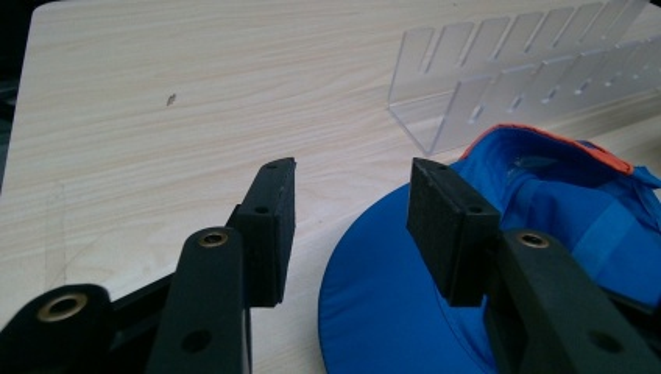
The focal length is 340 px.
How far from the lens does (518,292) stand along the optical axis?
63 mm

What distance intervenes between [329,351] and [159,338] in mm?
119

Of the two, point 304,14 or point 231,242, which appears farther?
point 304,14

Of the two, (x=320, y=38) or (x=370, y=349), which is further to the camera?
(x=320, y=38)

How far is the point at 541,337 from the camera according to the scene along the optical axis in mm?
54

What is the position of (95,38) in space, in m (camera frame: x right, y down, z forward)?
(-0.229, -0.146, 0.329)

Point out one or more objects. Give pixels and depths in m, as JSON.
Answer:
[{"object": "blue cap", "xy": [406, 310], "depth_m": 0.169}]

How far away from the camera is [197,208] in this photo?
21.5 cm

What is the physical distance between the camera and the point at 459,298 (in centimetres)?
8.2

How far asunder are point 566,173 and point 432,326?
135 millimetres

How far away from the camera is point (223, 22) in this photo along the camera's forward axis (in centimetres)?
37.0

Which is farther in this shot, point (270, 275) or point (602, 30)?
point (602, 30)

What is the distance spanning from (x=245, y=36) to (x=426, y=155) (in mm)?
230

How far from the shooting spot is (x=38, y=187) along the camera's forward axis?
8.47 inches

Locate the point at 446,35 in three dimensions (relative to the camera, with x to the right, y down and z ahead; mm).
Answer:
(90, -116, 258)

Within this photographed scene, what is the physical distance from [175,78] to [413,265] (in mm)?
257

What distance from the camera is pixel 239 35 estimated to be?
0.355 metres

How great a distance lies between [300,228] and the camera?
0.691ft
